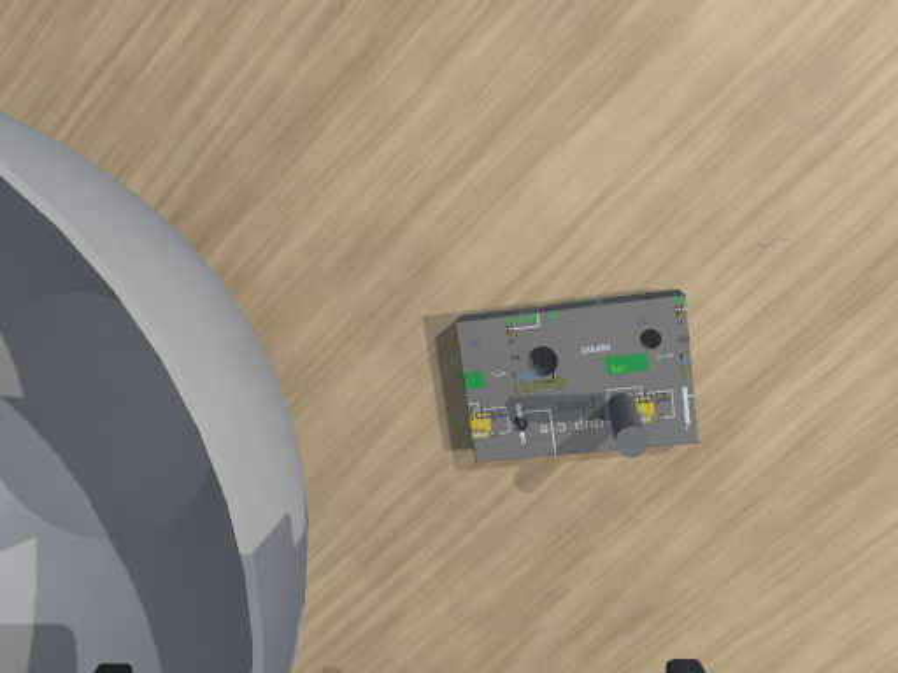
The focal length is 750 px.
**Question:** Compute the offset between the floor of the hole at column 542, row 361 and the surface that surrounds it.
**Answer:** 1.1 centimeters

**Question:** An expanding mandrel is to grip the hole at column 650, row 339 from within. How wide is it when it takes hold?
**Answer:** 0.7 centimeters

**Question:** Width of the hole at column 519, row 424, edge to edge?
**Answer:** 0.6 centimeters

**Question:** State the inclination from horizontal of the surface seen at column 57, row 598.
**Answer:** 40 degrees

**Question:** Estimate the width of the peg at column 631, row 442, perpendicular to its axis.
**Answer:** 1.0 centimeters

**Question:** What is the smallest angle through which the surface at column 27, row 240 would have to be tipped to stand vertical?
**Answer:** 47 degrees

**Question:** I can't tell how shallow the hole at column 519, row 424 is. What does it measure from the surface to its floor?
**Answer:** 0.6 centimeters

